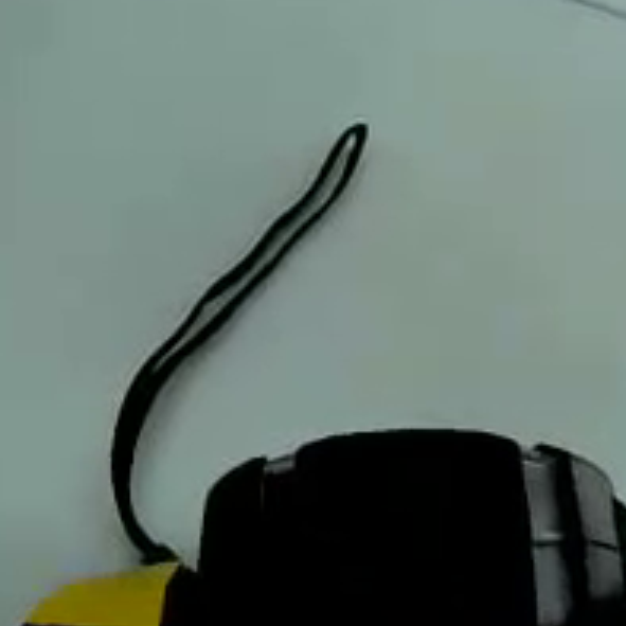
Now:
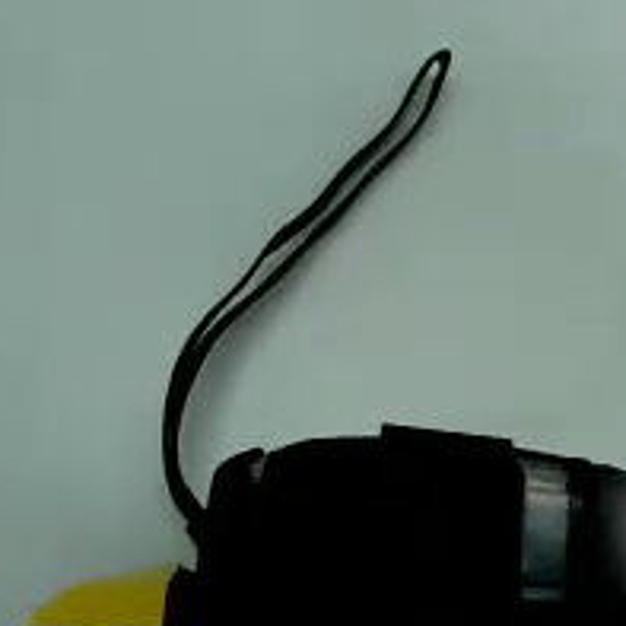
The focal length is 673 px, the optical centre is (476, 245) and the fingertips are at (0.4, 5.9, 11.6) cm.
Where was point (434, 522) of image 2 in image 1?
[440, 509]
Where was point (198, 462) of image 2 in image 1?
[146, 494]
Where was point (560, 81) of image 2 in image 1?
[462, 160]
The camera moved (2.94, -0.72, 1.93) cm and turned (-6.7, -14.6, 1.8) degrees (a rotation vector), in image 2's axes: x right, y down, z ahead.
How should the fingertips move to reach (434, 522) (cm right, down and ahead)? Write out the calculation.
Same point in image 1: (440, 509)
Lens distortion: large, but it mostly cancels out here
Corrected for the turn = (440, 509) rotated by (6.7, 14.6, -1.8) degrees = (619, 424)
Parallax in x = 619 - 434 = 185 px
Pixels from centre = 619 - 476 = 143 px
Depth = (focal length * move right - pixels from centre * move ahead) / parallax = (673 * 2.94 - 143 * 1.93) / 185 = (1978.62 - 275.99) / 185 = 1702.63 / 185 = 9.2 cm
Right of the camera ≈ -0.6 cm
Down from the camera ≈ 4.0 cm
From the fingertips = (right, down, depth) - fingertips = (-0.6, 4.0, 9.2) - (0.4, 5.9, 11.6) = (-1.0, -1.9, -2.4) cm
Would the fingertips close on that exact spot? no
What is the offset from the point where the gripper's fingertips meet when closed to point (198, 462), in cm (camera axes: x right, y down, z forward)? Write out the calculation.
Same point in image 1: (146, 494)
Lens distortion: too large to triangulate
Depth by eye ≈ 16.1 cm
Right of the camera ≈ -7.3 cm
Down from the camera ≈ 5.7 cm
From the fingertips = (right, down, depth) - fingertips = (-7.3, 5.7, 16.1) - (0.4, 5.9, 11.6) = (-7.7, -0.2, 4.5) cm
Would the fingertips close on that exact spot? no
